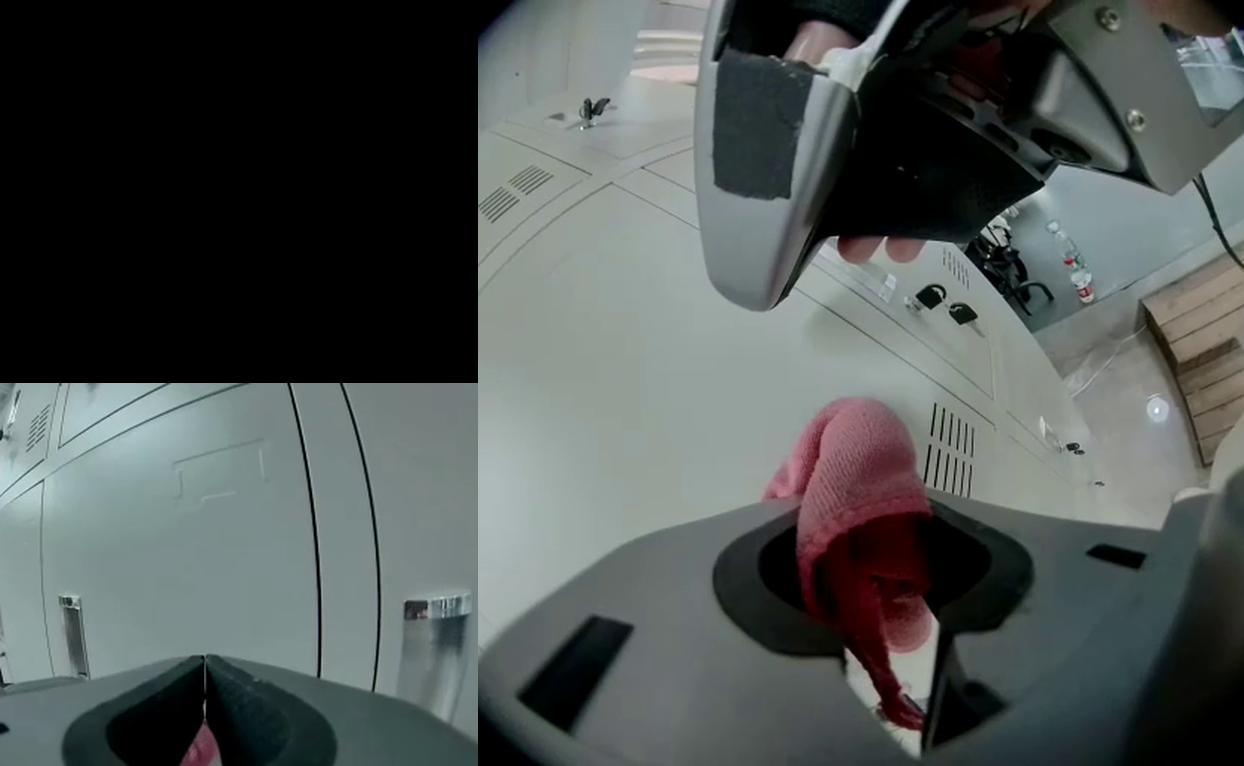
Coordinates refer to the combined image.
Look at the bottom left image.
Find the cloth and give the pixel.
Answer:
[193, 753]

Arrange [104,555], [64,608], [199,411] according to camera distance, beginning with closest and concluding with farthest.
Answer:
[199,411] → [104,555] → [64,608]

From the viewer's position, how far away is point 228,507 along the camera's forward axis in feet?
0.428

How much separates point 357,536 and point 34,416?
1.488 feet

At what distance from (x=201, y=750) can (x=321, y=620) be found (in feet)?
0.345

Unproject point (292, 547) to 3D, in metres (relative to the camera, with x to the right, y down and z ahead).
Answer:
(0.029, -0.014, 0.122)

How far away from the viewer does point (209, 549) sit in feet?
0.448

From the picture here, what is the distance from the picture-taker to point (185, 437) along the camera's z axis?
13.5 cm

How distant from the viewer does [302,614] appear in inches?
4.84

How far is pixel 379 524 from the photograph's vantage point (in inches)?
4.21

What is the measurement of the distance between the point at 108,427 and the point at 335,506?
0.201m

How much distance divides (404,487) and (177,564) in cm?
14.1

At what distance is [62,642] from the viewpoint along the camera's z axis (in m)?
0.198

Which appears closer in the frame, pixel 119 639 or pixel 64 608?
pixel 119 639

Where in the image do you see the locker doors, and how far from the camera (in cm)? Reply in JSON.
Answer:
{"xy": [174, 517], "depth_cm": 14.3}

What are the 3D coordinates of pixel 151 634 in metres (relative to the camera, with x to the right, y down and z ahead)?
(-0.063, 0.046, 0.156)

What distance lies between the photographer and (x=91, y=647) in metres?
0.181

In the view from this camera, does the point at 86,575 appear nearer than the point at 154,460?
No

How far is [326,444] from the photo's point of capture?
0.362 feet
